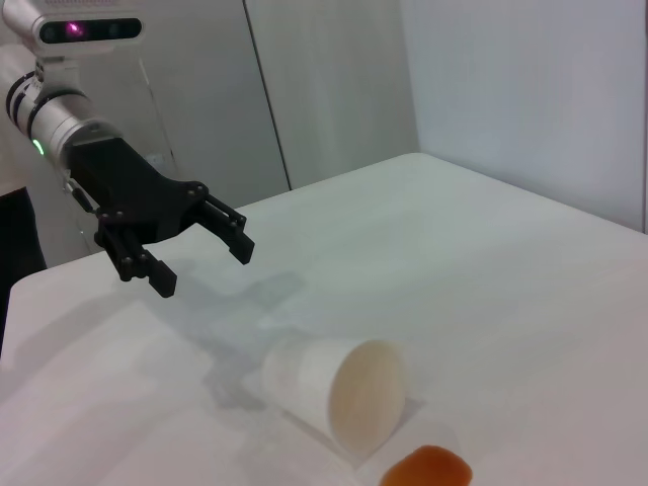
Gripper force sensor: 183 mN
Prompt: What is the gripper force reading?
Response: 183 mN

Prompt: Say the depth of the spot @ (426, 468). I need it in cm. Just the number.
Response: 37.9

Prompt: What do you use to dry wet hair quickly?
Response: A hair dryer

Prompt: How far from the camera would you say the surface at (324, 204) is in cm? Just the number.
Response: 83.4

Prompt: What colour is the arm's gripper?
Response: Black

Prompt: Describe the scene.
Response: A robot arm with a black two-fingered gripper reaches over a white table. A white cup lies on its side on the table, and a small orange object is partly visible at the bottom edge. Pale grey and white panels stand behind the table.

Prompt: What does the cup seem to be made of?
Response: It seems to be made of paper or plastic.

